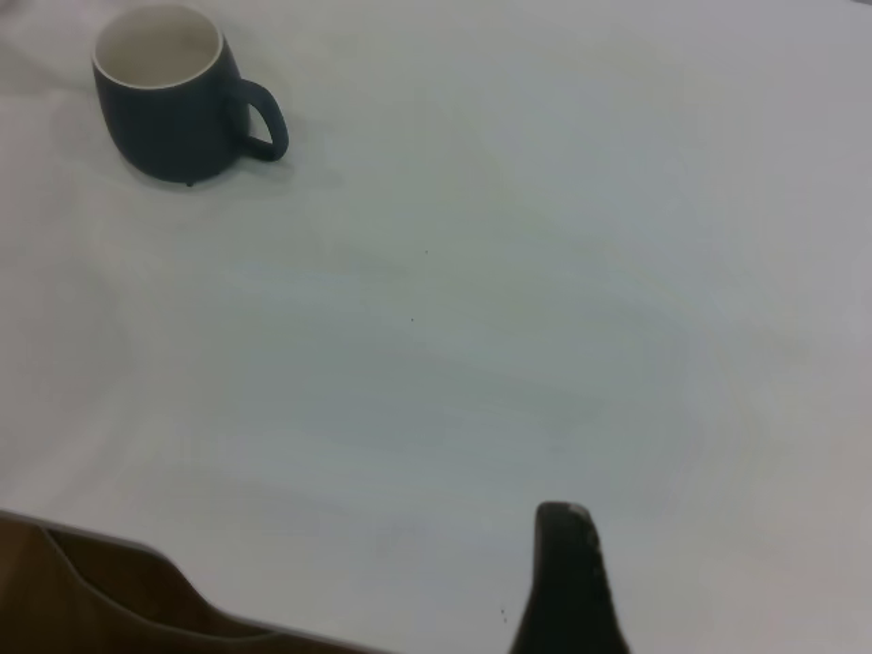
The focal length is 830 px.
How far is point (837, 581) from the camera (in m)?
0.455
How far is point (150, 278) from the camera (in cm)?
54.3
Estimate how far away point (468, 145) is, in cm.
60.4
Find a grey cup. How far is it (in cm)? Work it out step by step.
Pixel: (170, 102)
Edge pixels: (102, 114), (238, 75)
Size in the image = √((238 − 102)² + (114 − 75)²) = 141 px
Real size ≈ 9.2 cm
Distance = focal length × real size / size in the image = 830 × 9.2 / 141 = 54.2 cm
